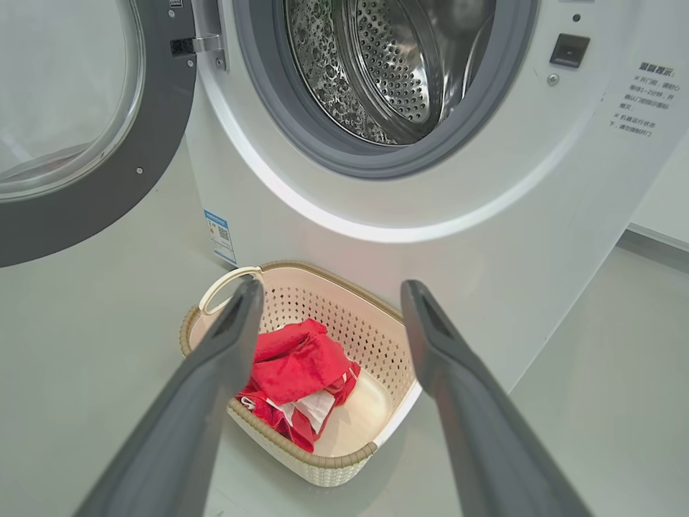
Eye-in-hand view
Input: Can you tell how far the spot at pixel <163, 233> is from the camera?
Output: Around 810 millimetres
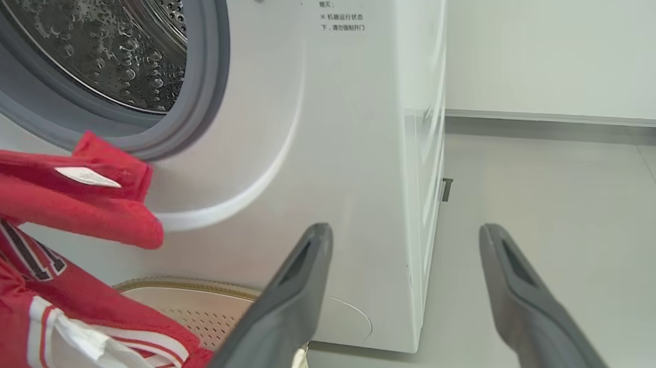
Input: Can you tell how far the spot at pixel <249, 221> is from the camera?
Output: Around 382 millimetres
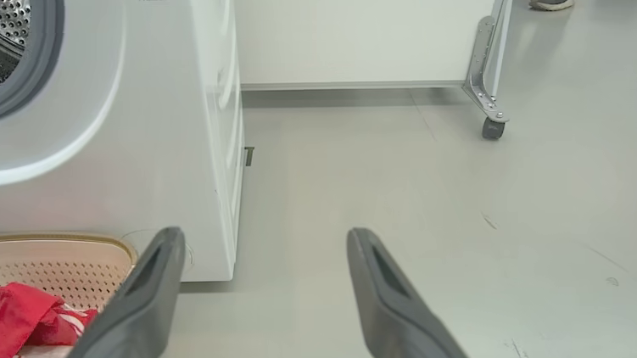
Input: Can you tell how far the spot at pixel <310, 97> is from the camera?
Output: Around 1233 millimetres
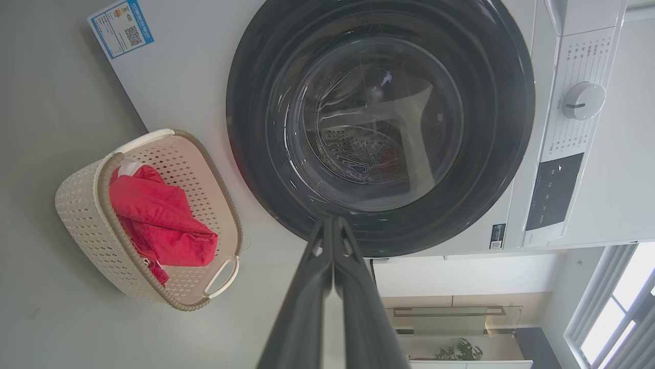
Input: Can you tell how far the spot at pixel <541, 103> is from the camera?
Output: Around 370 millimetres
